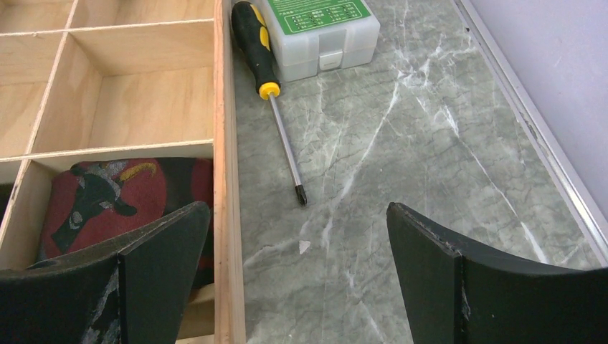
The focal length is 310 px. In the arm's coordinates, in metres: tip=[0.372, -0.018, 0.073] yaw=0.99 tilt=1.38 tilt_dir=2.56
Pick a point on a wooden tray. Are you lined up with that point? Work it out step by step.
Wooden tray: at (117, 89)
Where the gripper would land, going straight down: (300, 247)
Error right in the picture ≈ -0.158 m
Error up in the picture ≈ 0.130 m
Picture right, in the arm's axes = (cos(yaw), sin(yaw)) = (cos(0.99), sin(0.99)) = (0.549, 0.836)
Picture up, in the arm's axes = (-sin(yaw), cos(yaw)) = (-0.836, 0.549)
Move = error right × picture right + error up × picture up = -0.158 × (0.549, 0.836) + 0.130 × (-0.836, 0.549) = (-0.195, -0.061) m
Goal = tip + move = (0.372, -0.018) + (-0.195, -0.061) = (0.177, -0.079) m
Length of the move = √((-0.195)² + (-0.061)²) = 0.204 m
Lined up (within 0.02 m)? 0.204 ≥ 0.02, so no
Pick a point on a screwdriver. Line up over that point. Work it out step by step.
Screwdriver: at (249, 30)
Where the gripper would land, going straight down: (300, 247)
Error right in the picture ≈ -0.047 m
Error up in the picture ≈ 0.179 m
Picture right, in the arm's axes = (cos(yaw), sin(yaw)) = (cos(0.99), sin(0.99)) = (0.549, 0.836)
Picture up, in the arm's axes = (-sin(yaw), cos(yaw)) = (-0.836, 0.549)
Move = error right × picture right + error up × picture up = -0.047 × (0.549, 0.836) + 0.179 × (-0.836, 0.549) = (-0.175, 0.059) m
Goal = tip + move = (0.372, -0.018) + (-0.175, 0.059) = (0.197, 0.041) m
Length of the move = √((-0.175)² + 0.059²) = 0.185 m
Lined up already (within 0.02 m)? 0.185 ≥ 0.02, so no
